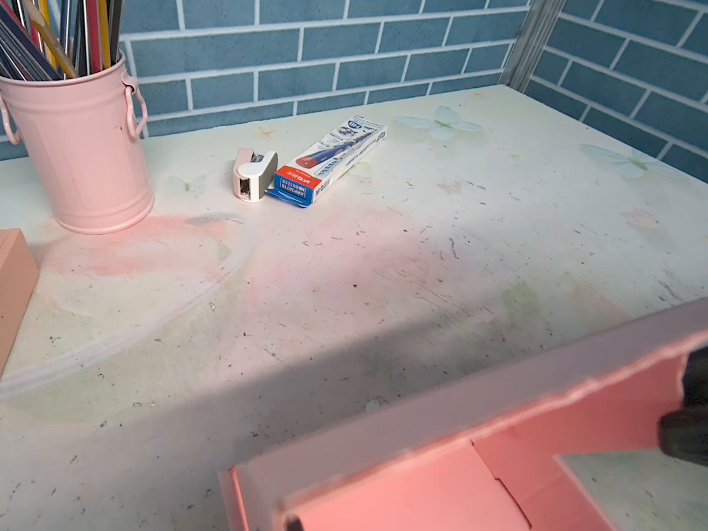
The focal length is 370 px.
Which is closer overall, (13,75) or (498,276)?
(13,75)

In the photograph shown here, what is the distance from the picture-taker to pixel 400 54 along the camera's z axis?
0.64 metres

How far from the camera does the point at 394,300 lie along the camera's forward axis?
314 millimetres

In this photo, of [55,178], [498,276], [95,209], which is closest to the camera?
[55,178]

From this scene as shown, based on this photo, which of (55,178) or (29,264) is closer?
(29,264)

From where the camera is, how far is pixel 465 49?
28.09 inches

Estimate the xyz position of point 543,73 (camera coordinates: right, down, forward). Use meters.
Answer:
(0.314, -0.305, 0.782)

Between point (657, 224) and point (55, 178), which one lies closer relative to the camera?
point (55, 178)

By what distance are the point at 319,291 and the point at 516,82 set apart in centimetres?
66.5

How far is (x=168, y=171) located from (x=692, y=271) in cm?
52.3

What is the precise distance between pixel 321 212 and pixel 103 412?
0.26 metres

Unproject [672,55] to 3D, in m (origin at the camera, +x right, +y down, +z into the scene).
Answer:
(0.413, -0.256, 0.646)

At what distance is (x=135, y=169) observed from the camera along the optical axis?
30.7 cm

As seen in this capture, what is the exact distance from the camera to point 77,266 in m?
0.27

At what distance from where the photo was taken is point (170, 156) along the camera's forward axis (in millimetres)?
417

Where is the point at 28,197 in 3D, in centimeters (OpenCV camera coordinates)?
(-32.4, -6.7, 32.2)

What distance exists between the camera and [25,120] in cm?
24.1

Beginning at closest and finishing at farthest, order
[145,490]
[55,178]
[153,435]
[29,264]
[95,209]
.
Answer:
[145,490] < [153,435] < [29,264] < [55,178] < [95,209]

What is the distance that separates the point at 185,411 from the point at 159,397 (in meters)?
0.02

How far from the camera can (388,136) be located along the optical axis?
53.9 centimetres

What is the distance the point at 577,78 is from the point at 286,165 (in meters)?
0.57

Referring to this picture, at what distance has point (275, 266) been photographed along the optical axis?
0.32m

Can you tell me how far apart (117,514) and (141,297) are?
15.0 cm
